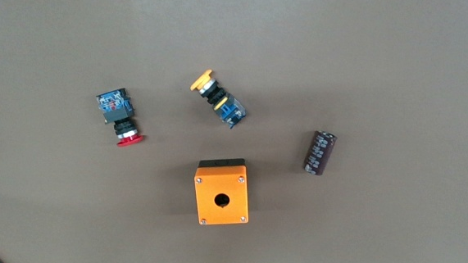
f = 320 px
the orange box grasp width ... 7.1 cm.
